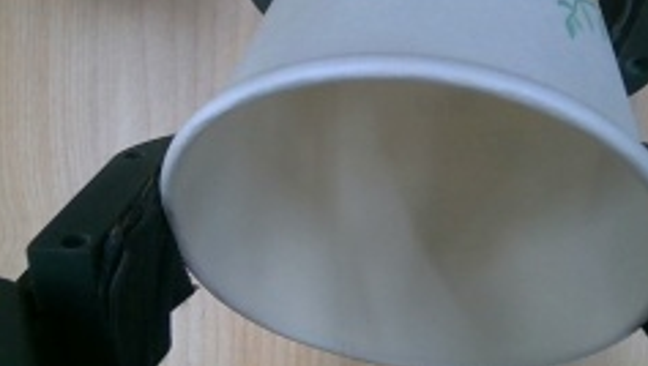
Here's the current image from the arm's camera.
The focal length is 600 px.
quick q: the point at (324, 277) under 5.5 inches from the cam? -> yes
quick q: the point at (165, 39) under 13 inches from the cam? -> yes
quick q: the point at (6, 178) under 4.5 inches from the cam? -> no
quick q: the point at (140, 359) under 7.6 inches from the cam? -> yes
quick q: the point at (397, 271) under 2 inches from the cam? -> no
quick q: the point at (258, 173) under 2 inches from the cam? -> no
